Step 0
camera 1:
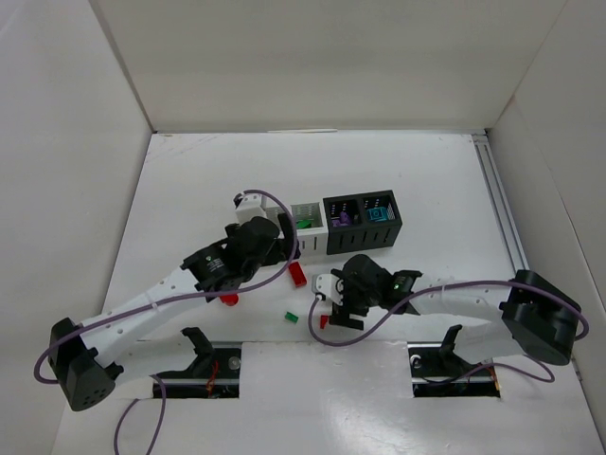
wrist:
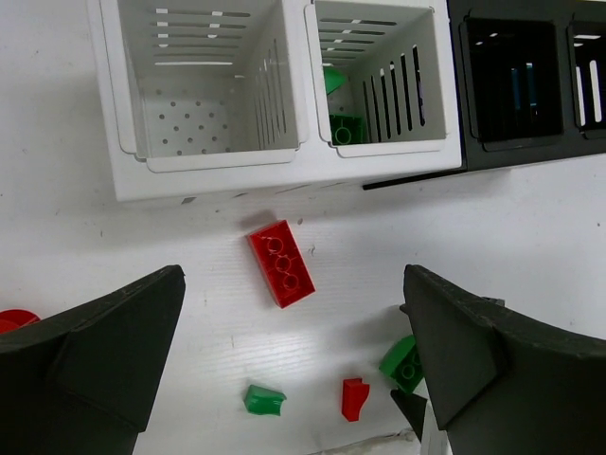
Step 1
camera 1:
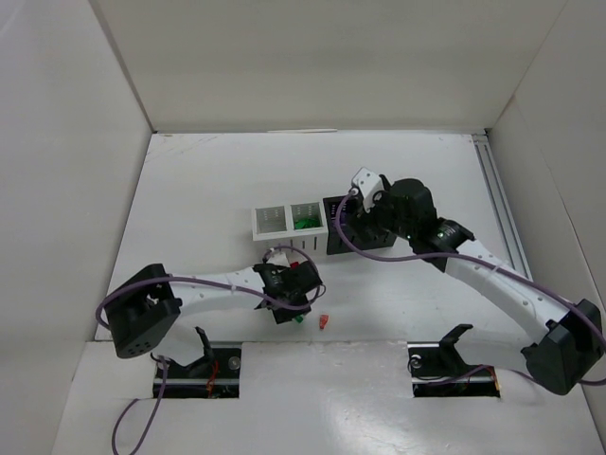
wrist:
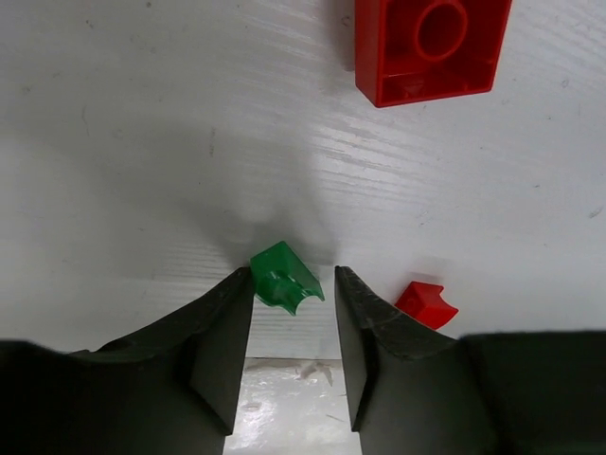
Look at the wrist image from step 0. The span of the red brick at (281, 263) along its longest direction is sixty-four millimetres.
